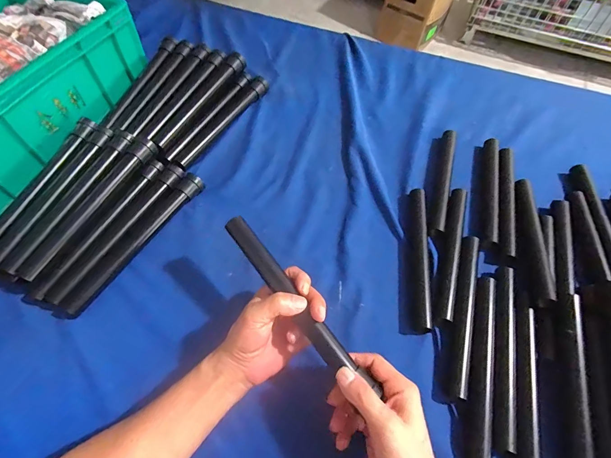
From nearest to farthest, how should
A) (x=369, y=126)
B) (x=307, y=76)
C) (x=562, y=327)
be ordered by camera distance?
(x=562, y=327) < (x=369, y=126) < (x=307, y=76)

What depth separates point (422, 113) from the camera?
0.619 meters

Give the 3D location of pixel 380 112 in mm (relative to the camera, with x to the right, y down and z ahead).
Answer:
(143, -221, 615)

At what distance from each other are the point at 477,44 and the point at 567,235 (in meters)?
1.832

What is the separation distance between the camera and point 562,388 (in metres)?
0.364

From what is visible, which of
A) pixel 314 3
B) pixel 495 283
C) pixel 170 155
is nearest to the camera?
pixel 495 283

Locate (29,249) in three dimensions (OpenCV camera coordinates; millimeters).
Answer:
(-358, 26, 422)

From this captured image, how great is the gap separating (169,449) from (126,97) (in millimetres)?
543

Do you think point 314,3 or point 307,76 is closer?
point 307,76

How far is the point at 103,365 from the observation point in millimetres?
395

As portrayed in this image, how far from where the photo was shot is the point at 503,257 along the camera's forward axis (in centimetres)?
46.0

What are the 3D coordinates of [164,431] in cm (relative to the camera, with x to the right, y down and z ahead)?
(-13.7, 19.8, 31.7)

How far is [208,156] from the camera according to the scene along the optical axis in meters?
0.556

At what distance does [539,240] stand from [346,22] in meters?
1.984

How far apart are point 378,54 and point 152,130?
1.658ft

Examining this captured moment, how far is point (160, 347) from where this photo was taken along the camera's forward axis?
404mm

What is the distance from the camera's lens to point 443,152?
568mm

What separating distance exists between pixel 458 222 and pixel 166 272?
43.1cm

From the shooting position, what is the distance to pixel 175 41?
0.630 meters

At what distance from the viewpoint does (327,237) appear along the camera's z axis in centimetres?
49.0

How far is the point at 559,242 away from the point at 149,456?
22.43 inches

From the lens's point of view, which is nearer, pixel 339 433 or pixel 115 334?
pixel 339 433
